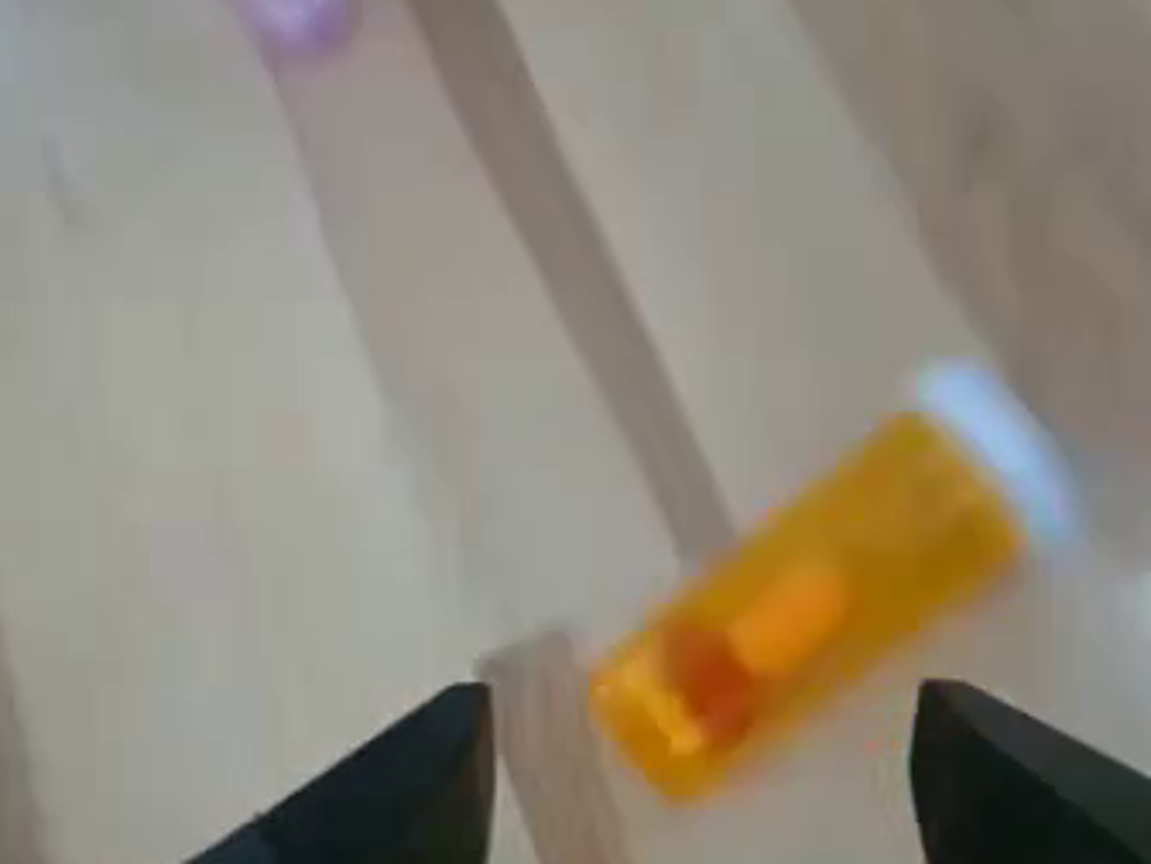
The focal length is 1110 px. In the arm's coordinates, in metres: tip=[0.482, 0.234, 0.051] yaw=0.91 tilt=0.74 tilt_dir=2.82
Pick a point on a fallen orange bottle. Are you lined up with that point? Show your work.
Fallen orange bottle: at (813, 605)
Where the gripper would land if lowered vertically: (777, 779)
Gap right in the picture ≈ 0.007 m
Gap up in the picture ≈ 0.022 m
Picture right, in the arm's axes = (cos(yaw), sin(yaw)) = (cos(0.91), sin(0.91)) = (0.614, 0.790)
Picture up, in the arm's axes = (-sin(yaw), cos(yaw)) = (-0.790, 0.614)
Move = gap right × picture right + gap up × picture up = 0.007 × (0.614, 0.790) + 0.022 × (-0.790, 0.614) = (-0.013, 0.019) m
Target = tip + move = (0.482, 0.234) + (-0.013, 0.019) = (0.469, 0.253) m
Distance to move = √((-0.013)² + 0.019²) = 0.023 m
Lined up (within 0.02 m)? 0.023 ≥ 0.02, so no
